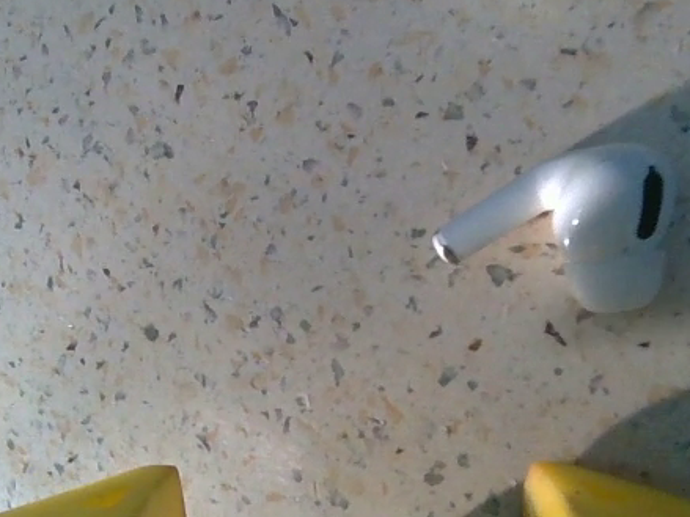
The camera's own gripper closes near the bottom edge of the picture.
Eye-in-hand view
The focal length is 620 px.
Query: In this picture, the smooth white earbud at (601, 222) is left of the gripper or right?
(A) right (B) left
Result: A
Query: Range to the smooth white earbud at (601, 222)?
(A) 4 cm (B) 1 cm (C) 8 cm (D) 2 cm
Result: C
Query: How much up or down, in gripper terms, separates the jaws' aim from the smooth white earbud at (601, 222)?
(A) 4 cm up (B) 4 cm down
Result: A
